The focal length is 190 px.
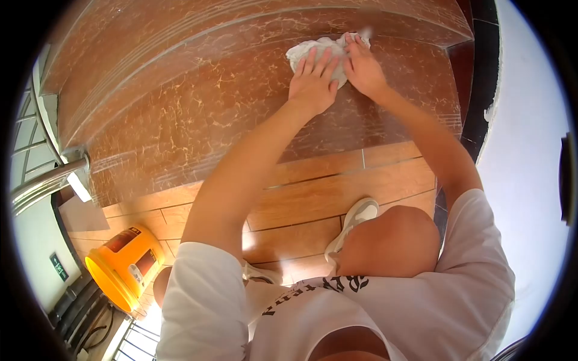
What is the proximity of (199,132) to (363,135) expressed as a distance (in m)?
0.426

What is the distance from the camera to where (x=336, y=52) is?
1.205ft

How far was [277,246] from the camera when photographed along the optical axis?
71.8 cm

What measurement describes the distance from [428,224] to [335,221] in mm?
492

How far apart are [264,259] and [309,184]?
15.55 inches

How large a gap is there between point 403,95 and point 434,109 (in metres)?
0.135

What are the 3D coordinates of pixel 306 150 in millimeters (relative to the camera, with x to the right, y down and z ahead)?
(33, -72, 447)

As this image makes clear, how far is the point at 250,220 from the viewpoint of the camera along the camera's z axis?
0.687 m

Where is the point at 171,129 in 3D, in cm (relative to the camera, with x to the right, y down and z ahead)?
(-34.0, -14.1, 42.4)

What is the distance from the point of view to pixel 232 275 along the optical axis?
0.177 m

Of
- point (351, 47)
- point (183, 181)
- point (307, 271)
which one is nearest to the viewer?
point (351, 47)

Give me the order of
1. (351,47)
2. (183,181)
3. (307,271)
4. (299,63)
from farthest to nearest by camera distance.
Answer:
(307,271) > (183,181) > (299,63) > (351,47)

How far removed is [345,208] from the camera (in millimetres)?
666

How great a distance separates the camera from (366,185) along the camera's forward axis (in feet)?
2.113

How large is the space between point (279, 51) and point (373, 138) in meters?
0.328

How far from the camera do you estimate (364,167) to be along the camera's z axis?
626mm

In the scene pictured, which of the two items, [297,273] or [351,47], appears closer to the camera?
[351,47]

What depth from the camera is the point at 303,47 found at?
14.32 inches

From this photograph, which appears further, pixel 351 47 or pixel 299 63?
pixel 299 63

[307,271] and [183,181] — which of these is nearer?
[183,181]

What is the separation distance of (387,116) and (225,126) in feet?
1.375

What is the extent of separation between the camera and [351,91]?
1.341ft

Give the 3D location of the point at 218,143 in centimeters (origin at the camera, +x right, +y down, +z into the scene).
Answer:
(-19.1, -9.3, 44.0)
